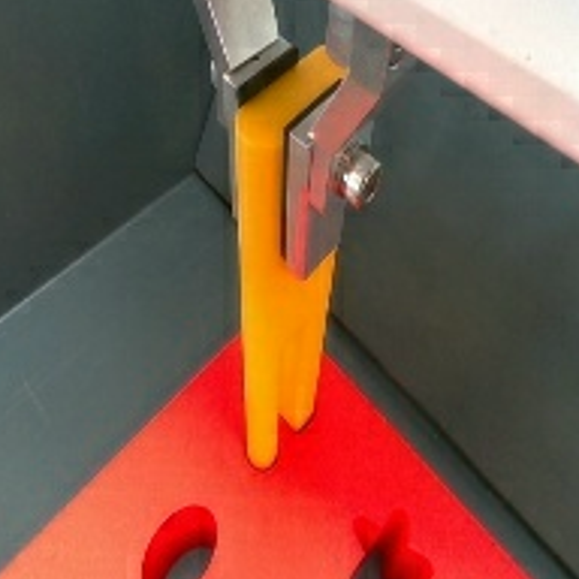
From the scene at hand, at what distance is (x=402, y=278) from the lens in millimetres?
312

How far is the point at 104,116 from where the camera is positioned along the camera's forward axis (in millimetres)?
327

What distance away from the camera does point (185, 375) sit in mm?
306

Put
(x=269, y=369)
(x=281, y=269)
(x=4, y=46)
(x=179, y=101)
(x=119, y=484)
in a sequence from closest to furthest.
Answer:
1. (x=281, y=269)
2. (x=269, y=369)
3. (x=119, y=484)
4. (x=4, y=46)
5. (x=179, y=101)

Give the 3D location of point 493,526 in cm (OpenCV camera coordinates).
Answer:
(11.8, 10.4, 27.6)

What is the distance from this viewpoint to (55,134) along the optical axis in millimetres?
306

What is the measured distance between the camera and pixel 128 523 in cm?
21.0

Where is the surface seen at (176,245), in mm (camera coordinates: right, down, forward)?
(-87, -25, 359)

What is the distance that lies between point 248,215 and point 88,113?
9.19 inches

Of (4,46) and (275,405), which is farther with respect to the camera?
(4,46)

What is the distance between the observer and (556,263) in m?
0.269

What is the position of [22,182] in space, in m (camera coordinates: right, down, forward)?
(-0.175, -0.053, 0.300)

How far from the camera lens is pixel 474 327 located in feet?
0.950

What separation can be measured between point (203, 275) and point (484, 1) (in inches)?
11.60

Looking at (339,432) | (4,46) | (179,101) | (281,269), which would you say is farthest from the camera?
(179,101)

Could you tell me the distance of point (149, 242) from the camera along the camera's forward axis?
359 mm

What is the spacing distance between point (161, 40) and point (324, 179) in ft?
0.886

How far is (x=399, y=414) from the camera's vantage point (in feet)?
1.003

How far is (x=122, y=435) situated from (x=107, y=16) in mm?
204

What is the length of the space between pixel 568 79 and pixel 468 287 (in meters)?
0.240

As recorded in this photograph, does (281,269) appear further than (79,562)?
No

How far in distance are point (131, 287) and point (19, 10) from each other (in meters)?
0.146

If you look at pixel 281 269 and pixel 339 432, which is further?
pixel 339 432
